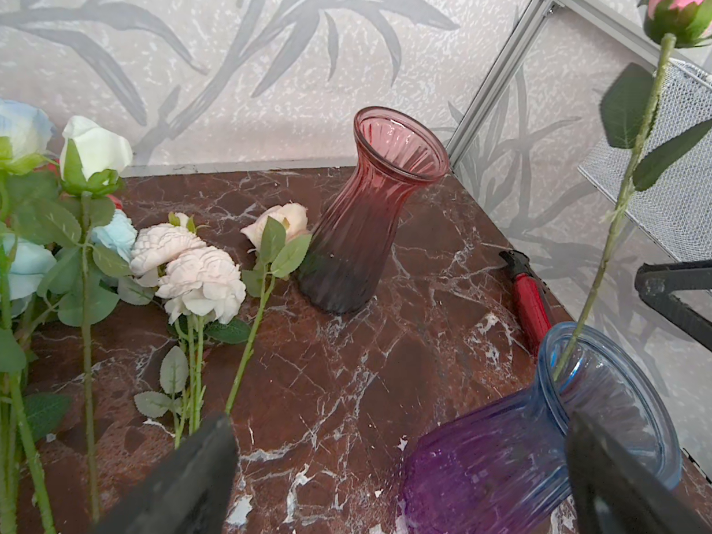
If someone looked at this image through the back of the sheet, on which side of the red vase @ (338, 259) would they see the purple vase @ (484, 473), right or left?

Left.

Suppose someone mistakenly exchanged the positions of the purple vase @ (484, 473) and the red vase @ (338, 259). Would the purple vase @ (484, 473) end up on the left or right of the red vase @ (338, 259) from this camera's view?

Left.

